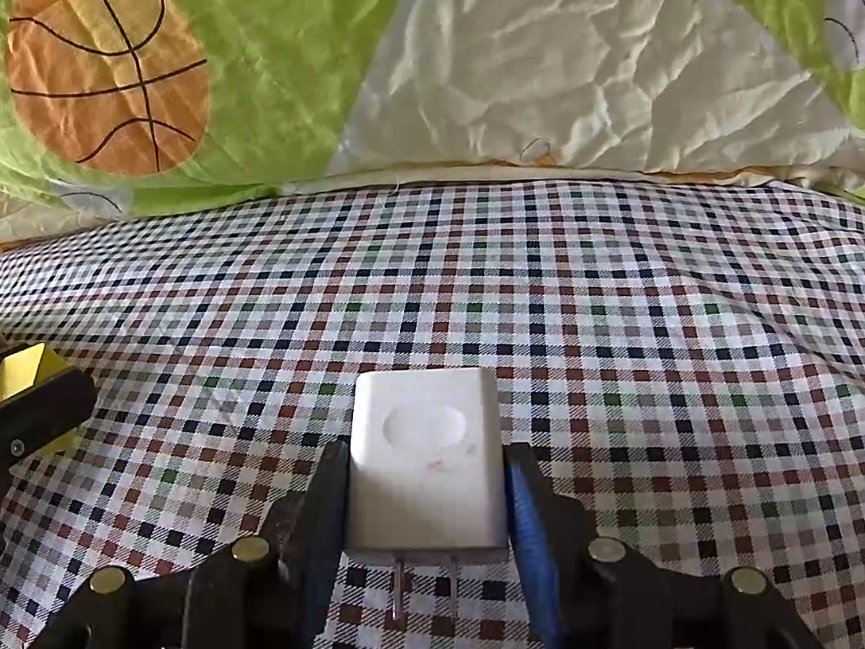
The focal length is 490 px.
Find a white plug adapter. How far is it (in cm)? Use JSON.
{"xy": [426, 465], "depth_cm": 10.7}
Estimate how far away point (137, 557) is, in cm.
13.8
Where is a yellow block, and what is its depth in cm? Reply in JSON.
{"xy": [24, 375], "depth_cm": 12.2}
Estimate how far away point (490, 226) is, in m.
0.260
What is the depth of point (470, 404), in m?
0.116
